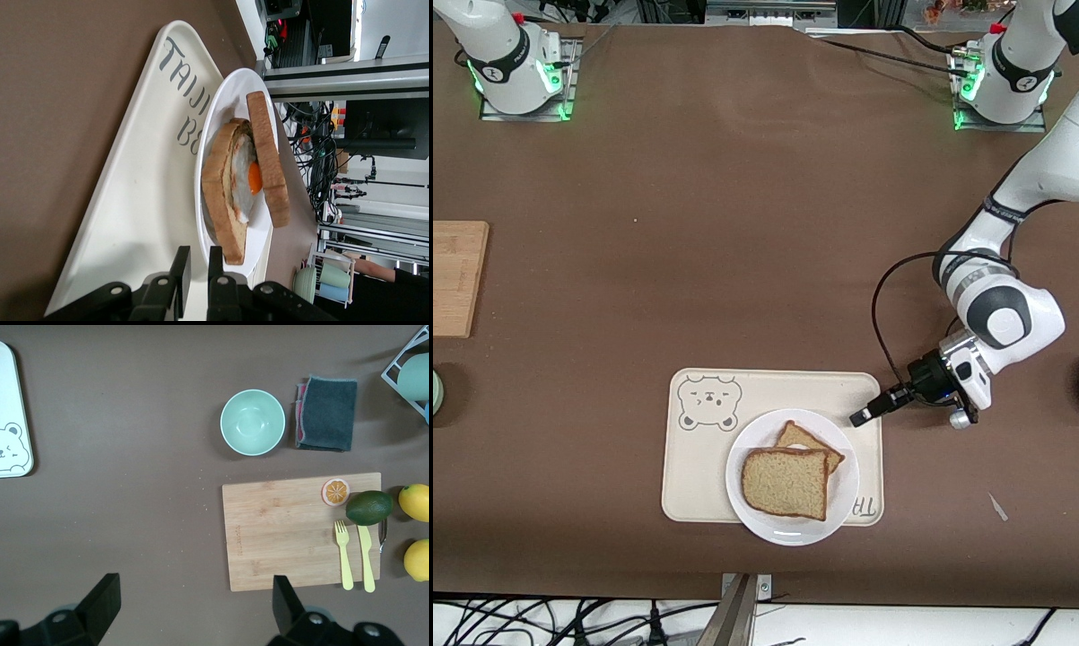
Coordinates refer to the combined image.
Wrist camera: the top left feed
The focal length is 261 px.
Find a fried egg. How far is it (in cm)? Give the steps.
Location: (251, 179)
Edge pixels: (246, 135), (246, 221)
Size in the image = 221 - 135 = 86 px
True size ~ 8.7 cm
Depth = focal length * true size / size in the image = 261 * 8.7 / 86 = 26.4 cm
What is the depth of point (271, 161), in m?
0.23
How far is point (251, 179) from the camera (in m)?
0.26
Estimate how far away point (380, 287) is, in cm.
130.1
